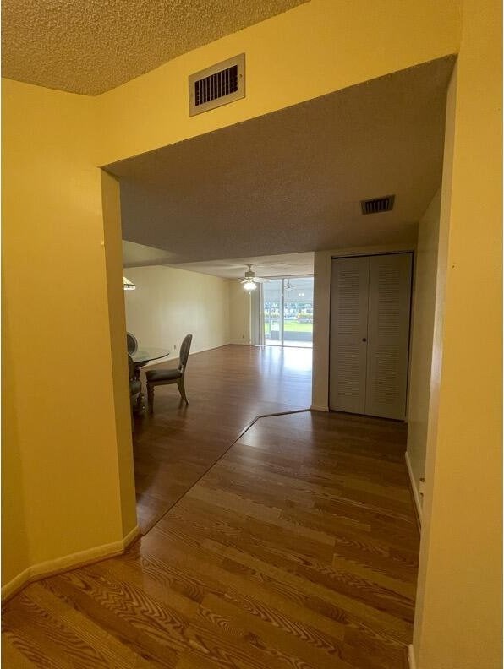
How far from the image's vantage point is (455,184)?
2.39ft

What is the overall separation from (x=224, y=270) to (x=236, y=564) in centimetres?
652

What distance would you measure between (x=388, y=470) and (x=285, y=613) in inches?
59.6

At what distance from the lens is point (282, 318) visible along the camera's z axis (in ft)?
29.2

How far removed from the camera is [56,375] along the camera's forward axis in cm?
129

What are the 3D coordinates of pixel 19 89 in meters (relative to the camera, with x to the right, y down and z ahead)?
(-1.03, -1.08, 1.15)

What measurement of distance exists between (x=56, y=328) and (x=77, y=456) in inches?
27.0

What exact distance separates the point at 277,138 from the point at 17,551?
2292 millimetres

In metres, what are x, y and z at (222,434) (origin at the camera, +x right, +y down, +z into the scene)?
(-0.33, 1.14, 2.94)

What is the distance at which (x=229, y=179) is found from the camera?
146 cm

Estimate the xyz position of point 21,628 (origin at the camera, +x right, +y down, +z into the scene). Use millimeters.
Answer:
(-1013, 1292, 1141)

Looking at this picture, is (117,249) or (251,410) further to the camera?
(251,410)

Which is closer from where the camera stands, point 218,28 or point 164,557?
point 218,28

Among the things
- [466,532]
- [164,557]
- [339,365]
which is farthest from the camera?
[339,365]

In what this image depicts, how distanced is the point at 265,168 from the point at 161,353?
3159mm

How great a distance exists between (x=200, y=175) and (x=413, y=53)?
978mm

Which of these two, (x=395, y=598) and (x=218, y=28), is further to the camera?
(x=395, y=598)

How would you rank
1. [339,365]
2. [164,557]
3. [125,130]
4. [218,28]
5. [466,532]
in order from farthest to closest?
[339,365] → [164,557] → [125,130] → [218,28] → [466,532]

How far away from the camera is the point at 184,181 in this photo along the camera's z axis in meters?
1.46

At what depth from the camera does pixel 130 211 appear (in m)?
1.97

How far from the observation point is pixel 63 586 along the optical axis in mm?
1315

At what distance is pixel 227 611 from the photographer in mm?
1198

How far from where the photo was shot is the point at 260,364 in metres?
6.40
